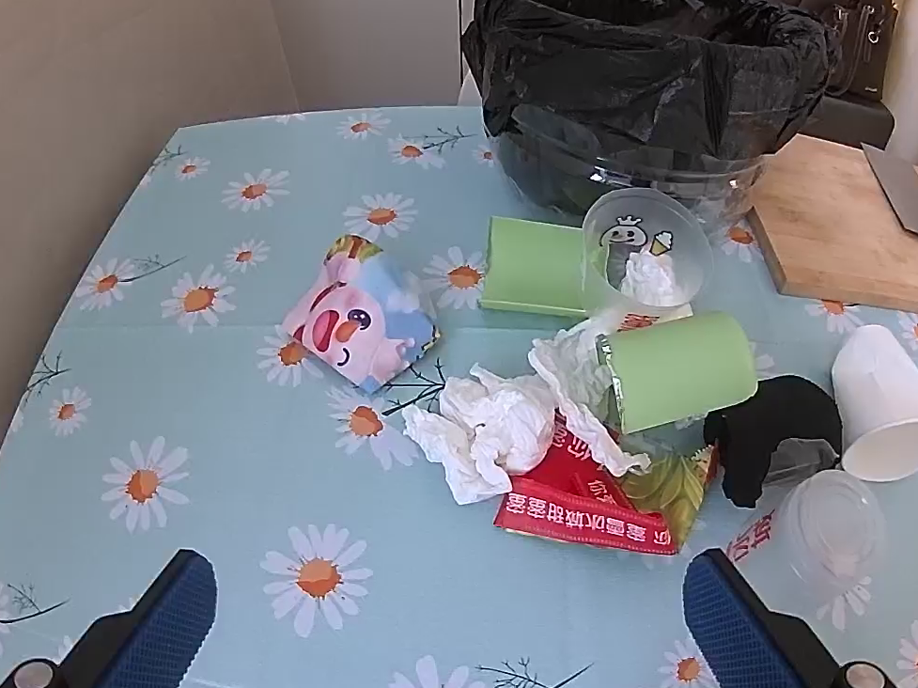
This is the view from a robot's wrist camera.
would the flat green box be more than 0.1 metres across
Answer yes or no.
No
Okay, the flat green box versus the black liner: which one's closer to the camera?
The black liner
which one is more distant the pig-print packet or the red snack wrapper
The pig-print packet
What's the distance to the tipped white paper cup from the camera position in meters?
0.28 metres
